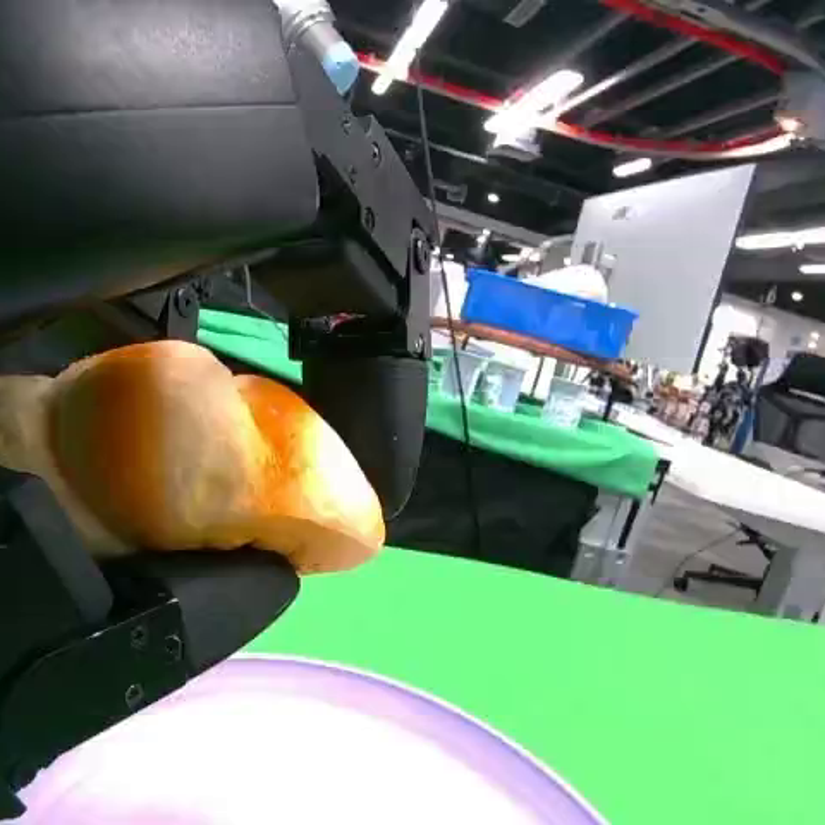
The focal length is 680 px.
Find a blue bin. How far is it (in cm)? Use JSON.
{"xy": [530, 317], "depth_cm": 93.7}
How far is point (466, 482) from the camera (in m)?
0.828
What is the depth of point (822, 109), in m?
3.876
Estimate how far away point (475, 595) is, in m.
0.474
